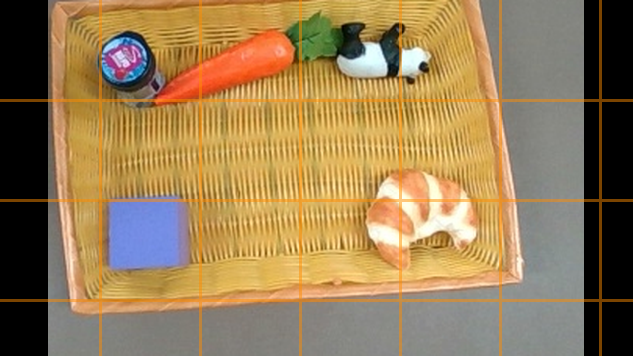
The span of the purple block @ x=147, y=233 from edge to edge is 69 mm.
